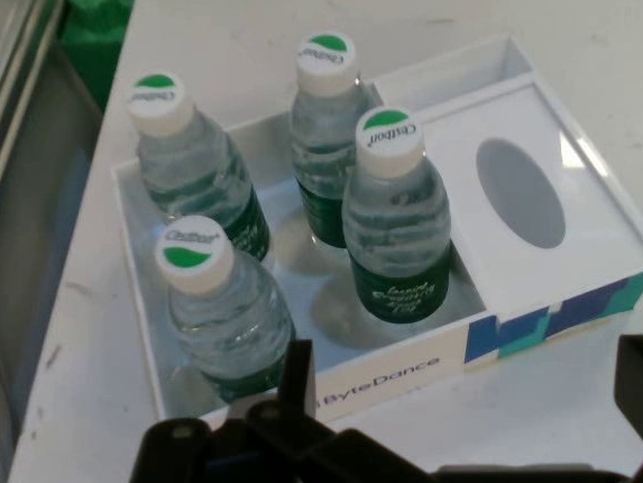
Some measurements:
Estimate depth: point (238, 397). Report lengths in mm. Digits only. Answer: 385
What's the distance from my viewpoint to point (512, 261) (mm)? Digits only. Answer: 395
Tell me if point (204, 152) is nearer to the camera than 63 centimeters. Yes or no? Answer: Yes.
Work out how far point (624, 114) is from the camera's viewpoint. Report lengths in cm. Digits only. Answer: 52.9
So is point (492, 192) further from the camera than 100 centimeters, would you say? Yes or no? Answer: No.
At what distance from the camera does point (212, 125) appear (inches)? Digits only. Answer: 15.0
